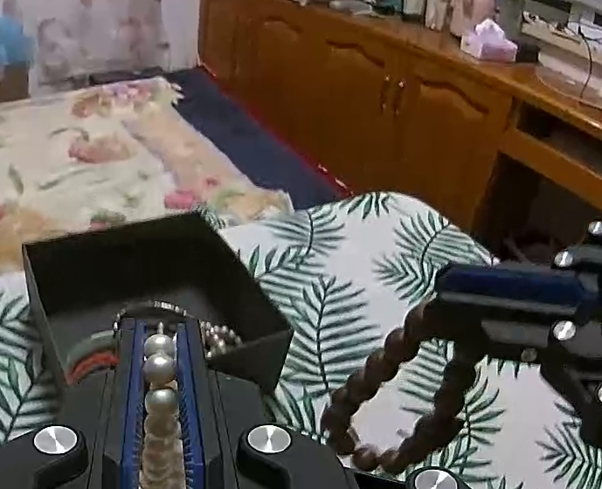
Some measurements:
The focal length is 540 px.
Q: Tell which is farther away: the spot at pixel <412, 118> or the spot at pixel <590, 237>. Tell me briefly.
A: The spot at pixel <412, 118> is more distant.
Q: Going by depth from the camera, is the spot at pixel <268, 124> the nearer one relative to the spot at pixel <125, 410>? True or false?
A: False
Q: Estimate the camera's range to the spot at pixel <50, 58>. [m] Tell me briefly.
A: The camera is 1.89 m from the spot at pixel <50, 58>.
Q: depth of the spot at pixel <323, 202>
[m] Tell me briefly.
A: Estimated at 1.09 m.
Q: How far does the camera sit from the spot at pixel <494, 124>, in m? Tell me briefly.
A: The depth is 1.35 m.
